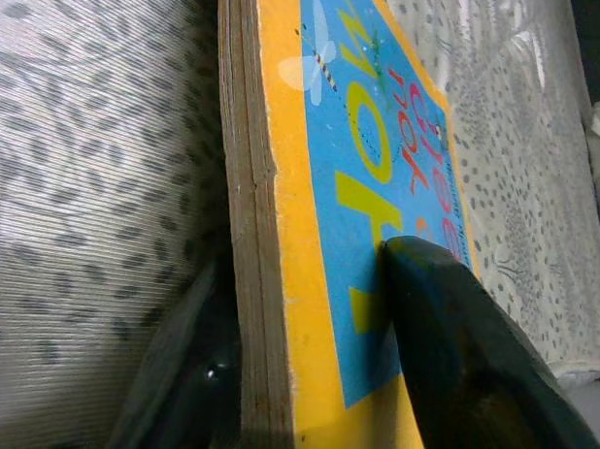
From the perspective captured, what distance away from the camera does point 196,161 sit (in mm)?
99

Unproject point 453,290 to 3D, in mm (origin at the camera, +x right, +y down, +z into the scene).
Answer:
(28, 12, 72)

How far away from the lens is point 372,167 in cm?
11.4

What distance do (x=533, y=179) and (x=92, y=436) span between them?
1.120 ft

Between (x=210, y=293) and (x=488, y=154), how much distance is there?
23.2 cm

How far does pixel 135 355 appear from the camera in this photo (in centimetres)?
8.0

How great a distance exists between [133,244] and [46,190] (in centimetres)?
1.9

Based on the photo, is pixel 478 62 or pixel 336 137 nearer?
pixel 336 137

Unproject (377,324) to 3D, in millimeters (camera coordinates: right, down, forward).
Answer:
(18, 24, 93)

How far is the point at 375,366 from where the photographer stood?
89 millimetres

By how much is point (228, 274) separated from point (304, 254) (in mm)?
16

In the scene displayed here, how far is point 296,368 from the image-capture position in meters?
0.066

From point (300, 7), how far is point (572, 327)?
0.345m

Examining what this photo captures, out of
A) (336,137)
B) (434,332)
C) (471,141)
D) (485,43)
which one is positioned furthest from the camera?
(485,43)

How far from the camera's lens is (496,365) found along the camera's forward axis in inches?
2.32

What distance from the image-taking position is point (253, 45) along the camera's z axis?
0.080m

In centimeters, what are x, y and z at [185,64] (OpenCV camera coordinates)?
(-3.0, -4.2, 10.2)

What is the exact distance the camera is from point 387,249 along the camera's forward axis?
0.099 metres

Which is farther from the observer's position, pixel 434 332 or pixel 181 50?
pixel 181 50

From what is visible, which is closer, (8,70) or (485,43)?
(8,70)

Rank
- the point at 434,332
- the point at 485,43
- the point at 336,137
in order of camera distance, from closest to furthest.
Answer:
the point at 434,332 → the point at 336,137 → the point at 485,43

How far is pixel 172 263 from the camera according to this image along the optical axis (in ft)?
0.291
